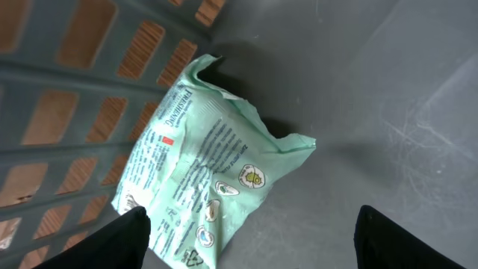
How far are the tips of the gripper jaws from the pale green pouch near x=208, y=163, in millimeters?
About 32 mm.
